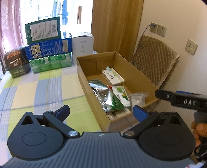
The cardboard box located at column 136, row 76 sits 38 centimeters from the camera.
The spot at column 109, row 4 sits 55 centimeters from the camera.
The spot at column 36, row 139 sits 4 centimeters from the camera.
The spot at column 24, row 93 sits 37 centimeters from the camera.
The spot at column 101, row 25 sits 65 centimeters from the camera.
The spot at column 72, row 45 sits 50 centimeters from the camera.
